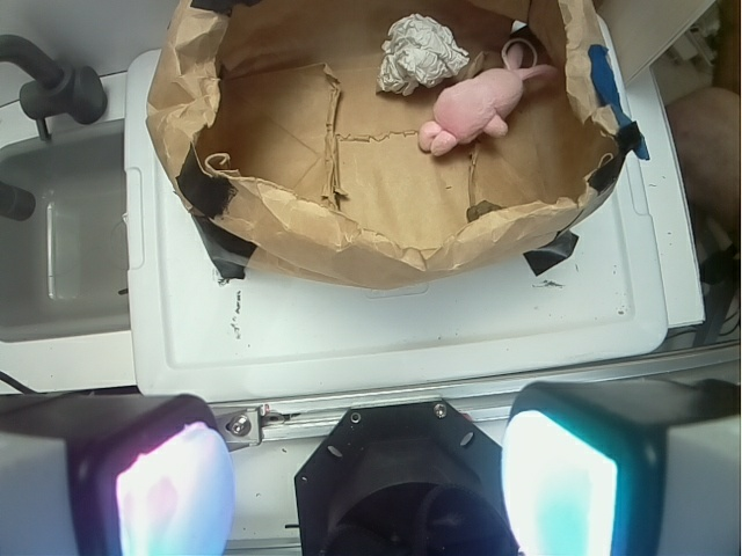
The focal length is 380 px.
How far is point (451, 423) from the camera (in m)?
0.27
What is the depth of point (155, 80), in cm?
20.6
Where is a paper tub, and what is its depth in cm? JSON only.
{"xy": [347, 249], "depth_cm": 16.7}
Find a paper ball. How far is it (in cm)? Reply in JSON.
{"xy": [420, 52], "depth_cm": 25.8}
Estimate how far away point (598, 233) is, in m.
0.29
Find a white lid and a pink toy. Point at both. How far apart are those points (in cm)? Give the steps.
White lid: at (383, 329), depth: about 28.7 cm
Pink toy: at (477, 107), depth: about 25.4 cm
Difference in the image plane: about 16.6 cm
Depth difference = 28.7 - 25.4 = 3.3 cm
Distance = sqrt(difference in the image plane^2 + depth difference^2) = sqrt(16.6^2 + 3.3^2) = 16.9 cm
